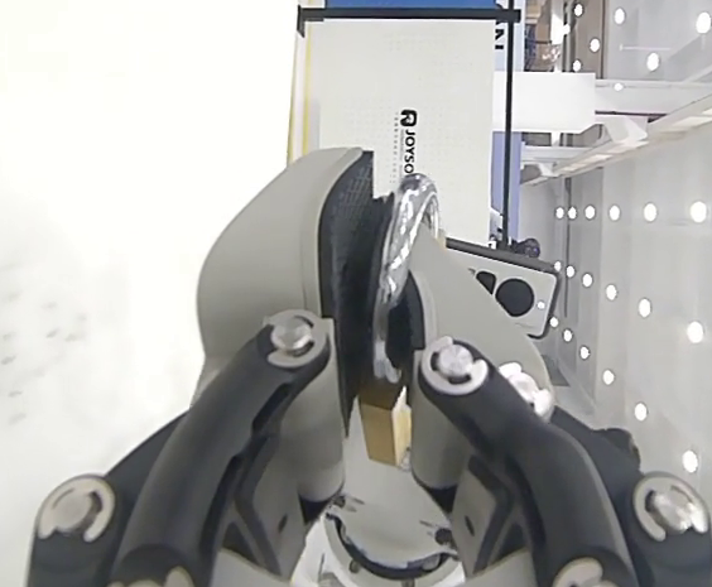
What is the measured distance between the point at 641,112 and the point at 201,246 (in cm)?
565.5

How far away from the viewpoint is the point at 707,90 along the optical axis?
4731 mm

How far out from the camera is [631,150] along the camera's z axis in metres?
5.67

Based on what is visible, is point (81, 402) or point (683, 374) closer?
point (81, 402)

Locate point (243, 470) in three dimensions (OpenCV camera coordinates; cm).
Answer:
(-1.5, 2.3, 8.4)

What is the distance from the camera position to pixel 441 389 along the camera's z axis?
9.2cm

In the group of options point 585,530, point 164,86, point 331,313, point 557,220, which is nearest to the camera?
point 585,530

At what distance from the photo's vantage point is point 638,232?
606.9 centimetres

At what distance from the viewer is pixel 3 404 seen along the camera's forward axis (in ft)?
0.90

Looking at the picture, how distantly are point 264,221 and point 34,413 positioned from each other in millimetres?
242

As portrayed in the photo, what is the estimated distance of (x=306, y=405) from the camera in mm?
93

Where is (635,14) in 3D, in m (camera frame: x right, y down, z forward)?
(2.797, -2.767, 5.556)

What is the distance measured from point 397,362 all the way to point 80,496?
0.195 feet

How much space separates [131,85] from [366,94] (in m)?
2.96

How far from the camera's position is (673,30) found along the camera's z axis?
5.12m

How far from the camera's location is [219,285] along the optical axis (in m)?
0.11

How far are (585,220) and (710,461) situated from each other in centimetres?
259.4

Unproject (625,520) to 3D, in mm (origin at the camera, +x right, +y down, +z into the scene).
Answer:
(33, 28, 76)

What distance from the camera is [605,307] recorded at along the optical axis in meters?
6.55

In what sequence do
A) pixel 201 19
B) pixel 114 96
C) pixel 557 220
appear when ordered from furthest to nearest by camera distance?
pixel 557 220 → pixel 201 19 → pixel 114 96

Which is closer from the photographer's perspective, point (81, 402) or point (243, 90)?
point (81, 402)

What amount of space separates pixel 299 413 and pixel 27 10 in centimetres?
24.8

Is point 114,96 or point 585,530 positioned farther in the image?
point 114,96
